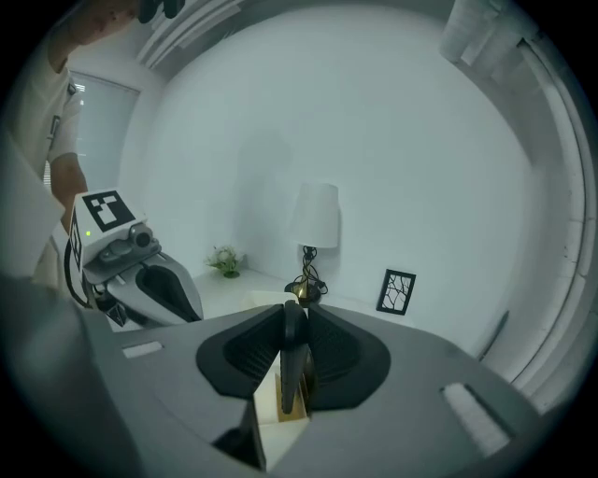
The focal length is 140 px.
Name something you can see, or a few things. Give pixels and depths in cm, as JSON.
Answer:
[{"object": "lamp", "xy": [315, 216], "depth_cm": 37.6}]

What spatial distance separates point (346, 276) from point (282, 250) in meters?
0.268

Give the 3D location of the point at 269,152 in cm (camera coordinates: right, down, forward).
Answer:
(-11.9, -35.2, 53.6)

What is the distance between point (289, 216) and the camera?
0.541m

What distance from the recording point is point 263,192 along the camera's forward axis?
567mm

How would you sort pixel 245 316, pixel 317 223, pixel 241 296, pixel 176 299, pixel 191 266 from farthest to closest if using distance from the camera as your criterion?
pixel 191 266, pixel 241 296, pixel 317 223, pixel 176 299, pixel 245 316

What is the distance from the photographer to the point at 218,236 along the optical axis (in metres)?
0.681

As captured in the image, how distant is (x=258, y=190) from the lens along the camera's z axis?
1.880 ft

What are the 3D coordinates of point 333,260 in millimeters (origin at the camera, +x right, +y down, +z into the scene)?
(129, 91, 507)

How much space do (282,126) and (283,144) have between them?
88 millimetres

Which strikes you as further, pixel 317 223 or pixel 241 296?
pixel 241 296

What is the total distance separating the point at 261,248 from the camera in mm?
601

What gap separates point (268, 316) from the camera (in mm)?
87

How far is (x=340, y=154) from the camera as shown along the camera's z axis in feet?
1.480

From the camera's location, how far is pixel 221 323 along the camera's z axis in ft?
0.212

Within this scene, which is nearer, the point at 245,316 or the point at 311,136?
the point at 245,316

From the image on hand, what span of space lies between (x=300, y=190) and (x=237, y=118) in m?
0.588

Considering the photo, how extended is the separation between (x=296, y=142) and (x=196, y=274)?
3.116ft
